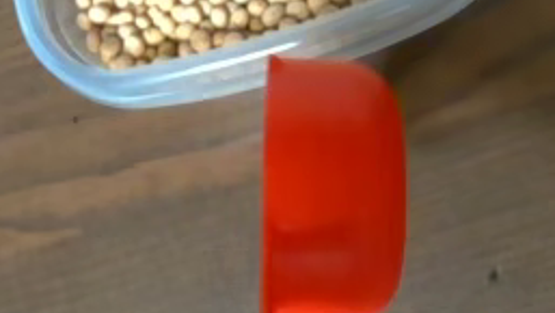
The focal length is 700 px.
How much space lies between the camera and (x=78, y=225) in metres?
0.292

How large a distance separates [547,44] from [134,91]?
0.146 meters

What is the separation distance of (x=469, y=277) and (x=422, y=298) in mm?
18

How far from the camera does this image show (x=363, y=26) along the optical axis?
19.7 centimetres

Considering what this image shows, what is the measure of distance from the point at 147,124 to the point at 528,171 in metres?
0.149

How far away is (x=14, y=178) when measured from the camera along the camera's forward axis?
0.304m

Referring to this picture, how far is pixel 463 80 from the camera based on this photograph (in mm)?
259

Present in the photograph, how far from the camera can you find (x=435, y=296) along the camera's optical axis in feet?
0.823

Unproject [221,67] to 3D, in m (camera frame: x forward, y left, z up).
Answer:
(0.205, 0.016, 0.025)

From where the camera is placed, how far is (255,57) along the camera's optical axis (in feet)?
0.663

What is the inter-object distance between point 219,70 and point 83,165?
0.114m

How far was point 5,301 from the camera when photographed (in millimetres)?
297

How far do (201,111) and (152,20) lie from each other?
0.179ft

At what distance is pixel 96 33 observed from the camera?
23.9 cm

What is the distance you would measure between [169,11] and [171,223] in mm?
88

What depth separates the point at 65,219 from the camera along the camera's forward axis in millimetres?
294

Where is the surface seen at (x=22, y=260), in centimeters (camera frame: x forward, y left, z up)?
(29.8, 11.0, -4.5)

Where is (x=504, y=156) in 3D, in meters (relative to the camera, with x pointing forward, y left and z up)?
(0.251, -0.081, 0.000)
